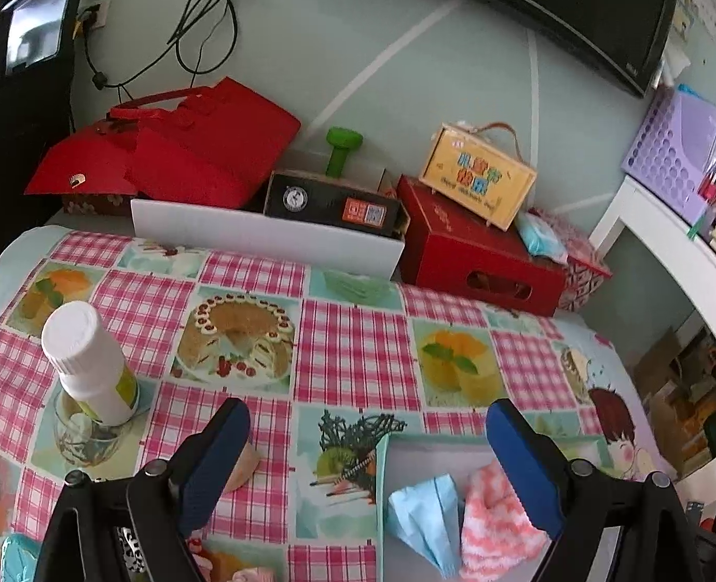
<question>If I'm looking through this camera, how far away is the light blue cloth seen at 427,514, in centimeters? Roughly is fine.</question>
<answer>17 cm</answer>
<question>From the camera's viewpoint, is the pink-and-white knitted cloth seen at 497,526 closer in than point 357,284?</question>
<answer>yes</answer>
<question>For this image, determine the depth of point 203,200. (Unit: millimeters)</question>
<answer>384 mm</answer>
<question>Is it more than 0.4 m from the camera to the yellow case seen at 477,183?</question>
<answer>yes</answer>
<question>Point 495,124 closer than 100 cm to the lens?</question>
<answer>yes</answer>
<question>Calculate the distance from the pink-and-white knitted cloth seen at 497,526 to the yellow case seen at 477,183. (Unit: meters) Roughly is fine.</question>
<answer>0.55 m</answer>
